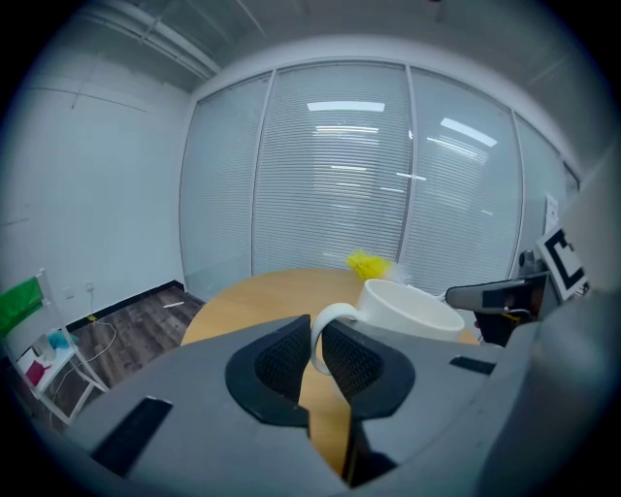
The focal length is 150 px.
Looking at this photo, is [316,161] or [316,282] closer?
[316,282]

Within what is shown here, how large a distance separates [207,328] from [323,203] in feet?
2.798

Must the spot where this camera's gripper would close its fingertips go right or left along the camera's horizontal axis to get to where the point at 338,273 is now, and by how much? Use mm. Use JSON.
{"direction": "right", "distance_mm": 144}

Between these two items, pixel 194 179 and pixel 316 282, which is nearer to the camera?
pixel 316 282

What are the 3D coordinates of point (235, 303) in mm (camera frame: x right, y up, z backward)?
(-269, -198, -454)

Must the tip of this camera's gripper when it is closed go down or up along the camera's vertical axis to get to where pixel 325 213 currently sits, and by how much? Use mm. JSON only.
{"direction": "up", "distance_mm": 266}

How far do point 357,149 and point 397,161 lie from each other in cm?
25.9

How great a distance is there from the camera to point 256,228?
1051mm

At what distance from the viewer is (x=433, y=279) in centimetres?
80.4

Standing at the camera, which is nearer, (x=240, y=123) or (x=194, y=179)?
(x=240, y=123)

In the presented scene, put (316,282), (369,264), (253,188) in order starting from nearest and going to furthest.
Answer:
(369,264) → (316,282) → (253,188)

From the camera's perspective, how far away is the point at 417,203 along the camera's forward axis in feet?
2.495

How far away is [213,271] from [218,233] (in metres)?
0.391

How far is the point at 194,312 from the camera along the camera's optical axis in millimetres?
1194

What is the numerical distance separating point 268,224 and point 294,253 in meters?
0.284

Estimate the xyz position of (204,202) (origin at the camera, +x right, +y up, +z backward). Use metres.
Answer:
(-1.005, 0.407, -1.143)

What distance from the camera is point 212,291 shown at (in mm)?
1311

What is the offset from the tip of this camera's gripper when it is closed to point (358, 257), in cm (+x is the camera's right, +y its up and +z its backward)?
(7.2, 3.3, -14.1)

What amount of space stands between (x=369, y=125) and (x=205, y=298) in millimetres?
2165

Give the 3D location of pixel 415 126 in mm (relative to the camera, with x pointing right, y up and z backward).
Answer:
(650, 759, -654)

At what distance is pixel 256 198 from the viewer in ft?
3.308

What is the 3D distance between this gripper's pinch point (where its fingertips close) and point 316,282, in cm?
60.4

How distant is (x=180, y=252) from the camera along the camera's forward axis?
53.36 inches

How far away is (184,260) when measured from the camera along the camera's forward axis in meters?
1.363

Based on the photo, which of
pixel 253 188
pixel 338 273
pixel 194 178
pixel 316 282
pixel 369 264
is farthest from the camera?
pixel 194 178

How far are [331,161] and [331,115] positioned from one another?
0.352 meters

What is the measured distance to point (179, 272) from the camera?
141.9 centimetres
